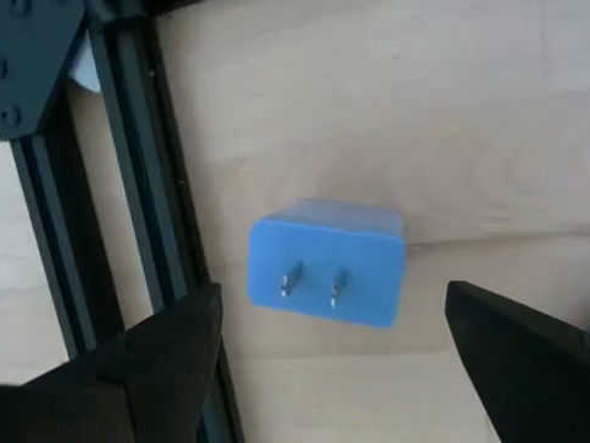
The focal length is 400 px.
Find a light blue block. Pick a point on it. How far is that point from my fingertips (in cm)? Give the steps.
Where the fingertips would meet: pixel (332, 295), depth ≈ 11.0 cm
Light blue block: pixel (339, 238), depth ≈ 11.0 cm
Forward = object depth − fingertip depth = 11.0 − 11.0 = 0.0 cm
Right of the fingertips ≈ 0.2 cm
Down from the fingertips ≈ -1.6 cm
Total distance = √(forward² + right² + down²) = √(0.0² + 0.2² + (-1.6)²) = 1.6 cm
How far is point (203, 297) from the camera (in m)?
0.094
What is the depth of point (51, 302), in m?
0.201
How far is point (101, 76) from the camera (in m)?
0.156
